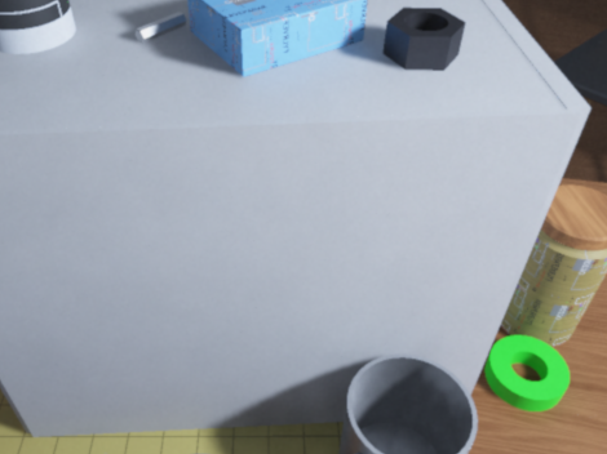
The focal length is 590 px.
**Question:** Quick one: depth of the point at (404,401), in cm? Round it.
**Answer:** 48 cm

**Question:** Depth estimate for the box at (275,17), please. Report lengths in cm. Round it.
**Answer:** 33 cm

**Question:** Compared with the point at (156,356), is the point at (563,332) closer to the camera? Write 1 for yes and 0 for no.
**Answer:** 0

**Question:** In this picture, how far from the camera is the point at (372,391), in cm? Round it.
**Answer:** 47 cm

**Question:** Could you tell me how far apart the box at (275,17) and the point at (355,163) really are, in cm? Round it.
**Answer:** 9 cm

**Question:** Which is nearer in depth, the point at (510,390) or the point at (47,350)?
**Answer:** the point at (47,350)

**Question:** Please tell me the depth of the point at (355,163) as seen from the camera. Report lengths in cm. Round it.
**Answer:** 32 cm

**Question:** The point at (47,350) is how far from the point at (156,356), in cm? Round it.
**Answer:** 8 cm

